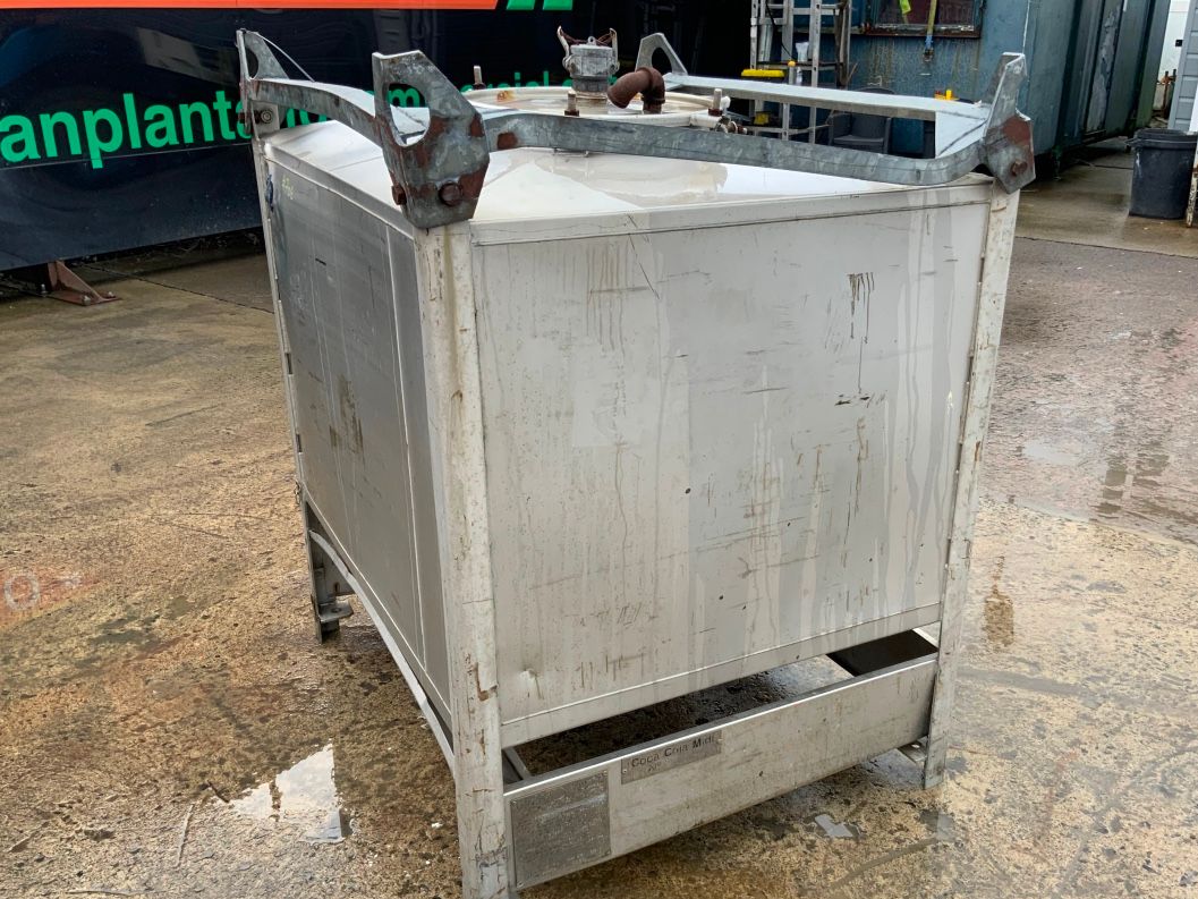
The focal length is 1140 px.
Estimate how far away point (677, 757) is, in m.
1.961
